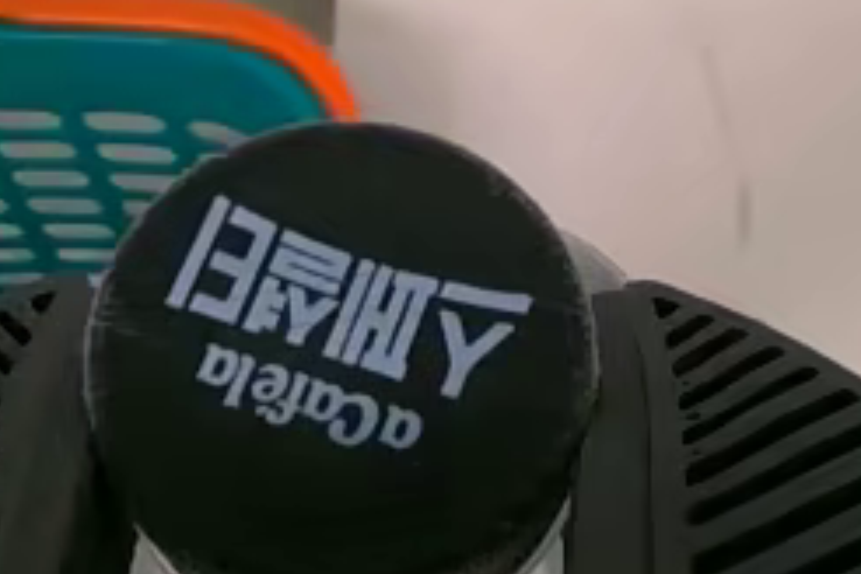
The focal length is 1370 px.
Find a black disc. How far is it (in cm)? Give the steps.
Position in the image: (337, 355)
Endpoints: (89, 379), (593, 379)
Span in the image = 593 - 89 = 504 px
True span: about 3.8 cm
Depth = focal length * true span / span in the image = 1370 * 3.8 / 504 = 10.3 cm
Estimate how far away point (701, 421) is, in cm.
10.3
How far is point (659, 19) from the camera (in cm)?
44.5
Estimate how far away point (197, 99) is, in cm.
41.6
